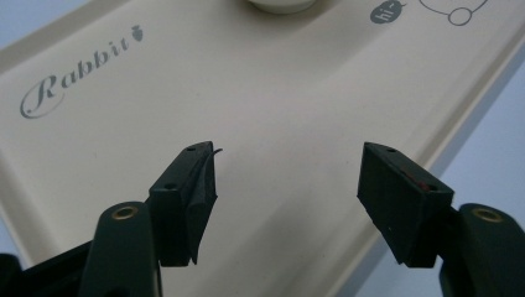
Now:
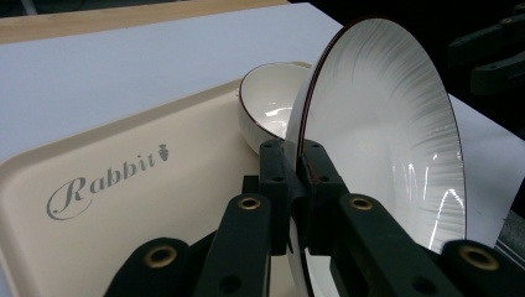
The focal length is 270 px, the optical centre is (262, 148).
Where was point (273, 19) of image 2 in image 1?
out of view
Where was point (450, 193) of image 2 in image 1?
out of view
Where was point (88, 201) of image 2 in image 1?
[60, 95]
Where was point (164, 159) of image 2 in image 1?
[138, 39]
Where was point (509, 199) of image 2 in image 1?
out of view
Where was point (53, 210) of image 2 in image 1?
[27, 111]
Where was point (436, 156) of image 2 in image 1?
out of view
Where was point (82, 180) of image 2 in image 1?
[52, 77]
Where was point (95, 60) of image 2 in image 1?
out of view
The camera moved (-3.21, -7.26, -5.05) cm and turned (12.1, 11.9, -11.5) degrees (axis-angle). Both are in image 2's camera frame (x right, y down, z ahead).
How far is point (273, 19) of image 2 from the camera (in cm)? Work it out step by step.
Same point in image 1: out of view, so can't triangulate
Depth by eye ≈ 50.0 cm
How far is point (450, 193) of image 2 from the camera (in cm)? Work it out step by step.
Same point in image 1: out of view, so can't triangulate
Depth by eye ≈ 19.9 cm
